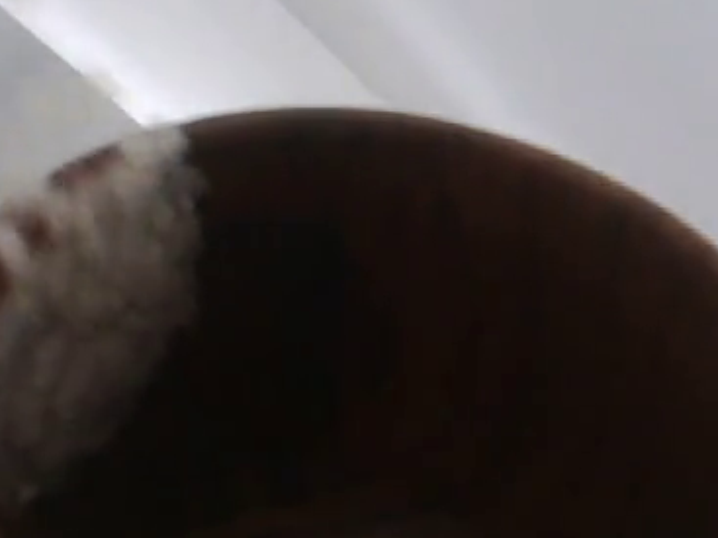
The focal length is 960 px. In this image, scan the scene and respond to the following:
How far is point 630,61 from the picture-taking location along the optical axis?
0.360 meters

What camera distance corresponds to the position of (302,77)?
1.138 ft

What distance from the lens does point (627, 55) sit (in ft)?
1.181

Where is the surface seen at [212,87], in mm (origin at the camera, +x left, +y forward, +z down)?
(53, 343, -65)

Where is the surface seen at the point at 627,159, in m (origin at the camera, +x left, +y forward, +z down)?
(-0.098, 0.359, -0.040)

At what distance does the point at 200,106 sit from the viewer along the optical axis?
343 mm

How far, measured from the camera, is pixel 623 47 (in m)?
0.360

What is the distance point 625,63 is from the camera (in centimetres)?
36.0

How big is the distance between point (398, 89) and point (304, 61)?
0.120 feet

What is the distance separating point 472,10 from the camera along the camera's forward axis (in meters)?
0.358

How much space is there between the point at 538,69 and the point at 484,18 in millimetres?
28

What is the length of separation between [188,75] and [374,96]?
0.068m

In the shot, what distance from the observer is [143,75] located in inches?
13.49

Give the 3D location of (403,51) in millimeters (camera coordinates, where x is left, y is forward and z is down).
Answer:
(-17, 356, -81)

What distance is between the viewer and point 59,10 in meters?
0.340
